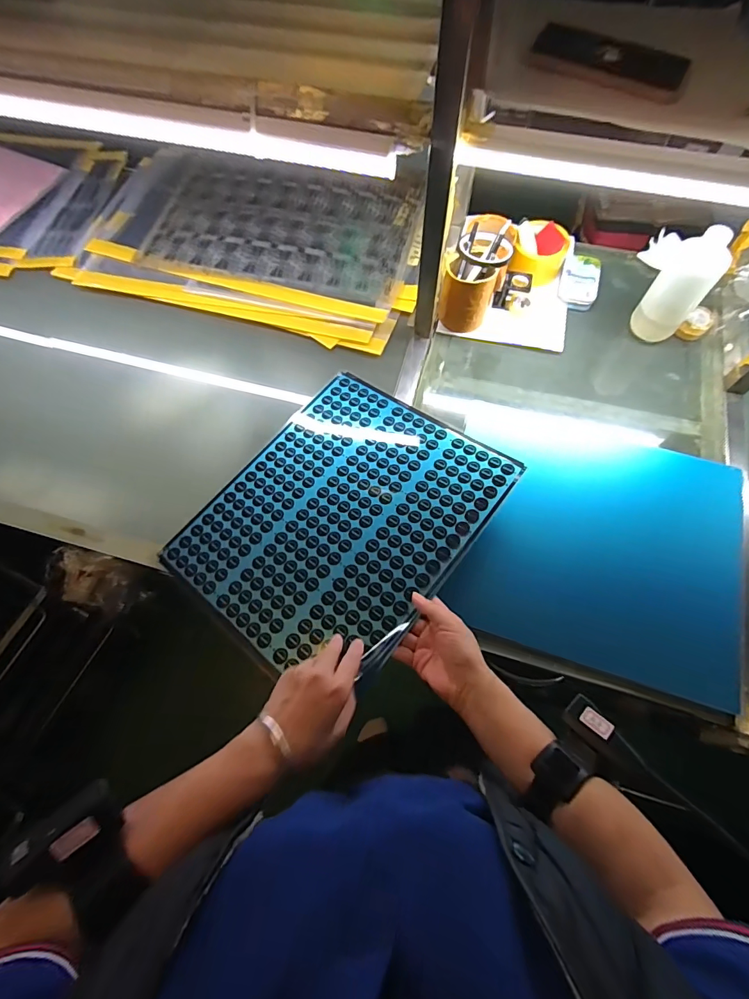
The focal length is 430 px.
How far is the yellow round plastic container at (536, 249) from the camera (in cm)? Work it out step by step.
Edges: (558, 224), (532, 287)
Actual size ≈ 12.0 cm
Size in the image = sqrt((558 - 532)^2 + (287 - 224)^2) = 68 px
Distance from the camera = focal length * actual size / size in the image = 430 * 12.0 / 68 = 75.9 cm
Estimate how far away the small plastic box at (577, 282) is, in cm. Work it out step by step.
Edges: (584, 255), (574, 310)
Actual size ≈ 10.0 cm
Size in the image = sqrt((584 - 574)^2 + (310 - 255)^2) = 56 px
Distance from the camera = focal length * actual size / size in the image = 430 * 10.0 / 56 = 76.8 cm
